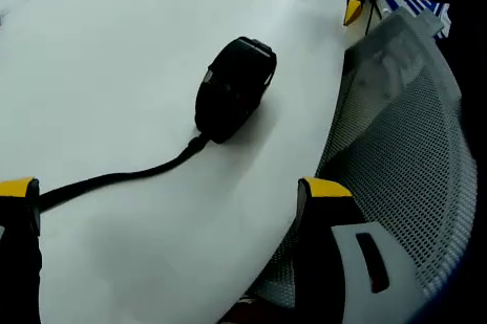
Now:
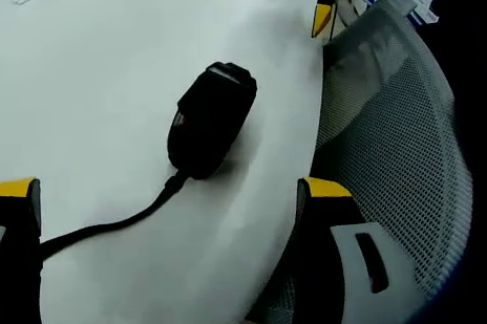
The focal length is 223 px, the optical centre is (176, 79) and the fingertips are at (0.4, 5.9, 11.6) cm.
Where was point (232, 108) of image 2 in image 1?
[254, 71]
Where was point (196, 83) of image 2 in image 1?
[225, 49]
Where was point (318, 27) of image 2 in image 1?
[349, 18]
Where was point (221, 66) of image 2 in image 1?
[247, 39]
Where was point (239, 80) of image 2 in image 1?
[262, 50]
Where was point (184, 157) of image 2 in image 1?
[207, 119]
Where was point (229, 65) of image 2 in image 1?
[254, 40]
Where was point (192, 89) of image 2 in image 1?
[221, 54]
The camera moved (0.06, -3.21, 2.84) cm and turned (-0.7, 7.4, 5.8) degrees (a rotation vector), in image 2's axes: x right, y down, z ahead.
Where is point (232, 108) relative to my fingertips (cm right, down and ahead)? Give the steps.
Match in image 1: (254, 71)
Lens distortion: small
With the camera's turn undone = (254, 71) rotated by (0.7, -7.4, -5.8) degrees = (222, 62)
Parallax in y = 62 − 108 = -46 px
Pixels from centre = 62 − 79 = -17 px
Depth = (focal length × move down − pixels from centre × move ahead) / parallax = (223 × (-3.21) − (-17) × 2.84) / (-46) = (-715.83 − (-48.28)) / (-46) = -667.55 / (-46) = 14.5 cm
Right of the camera = (x − centre x) × depth / focal length = (232 − 176) × 14.5 / 223 = 3.6 cm
Down from the camera = (y − centre y) × depth / focal length = (108 − 79) × 14.5 / 223 = 1.9 cm
From the fingertips = (right, down, depth) − fingertips = (3.6, 1.9, 14.5) − (0.4, 5.9, 11.6) = (3.2, -4.0, 2.9) cm
Would closing now pinch that exact spot? no
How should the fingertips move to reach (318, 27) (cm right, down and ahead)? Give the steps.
Match in image 1: (349, 18)
Lens distortion: too large to triangulate
Depth by eye ≈ 24.9 cm
Right of the camera ≈ 19.1 cm
Down from the camera ≈ -6.9 cm
From the fingertips = (right, down, depth) − fingertips = (19.1, -6.9, 24.9) − (0.4, 5.9, 11.6) = (18.7, -12.8, 13.3) cm
Would closing now pinch that exact spot? no
